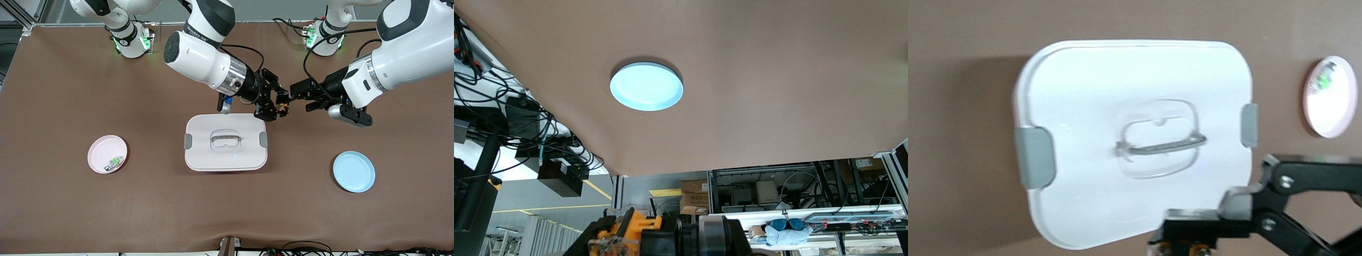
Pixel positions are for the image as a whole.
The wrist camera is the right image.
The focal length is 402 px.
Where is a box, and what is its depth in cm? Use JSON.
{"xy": [1083, 113], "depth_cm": 44.6}
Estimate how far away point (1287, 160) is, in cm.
18.9
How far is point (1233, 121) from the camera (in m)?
0.57
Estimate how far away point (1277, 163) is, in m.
0.19
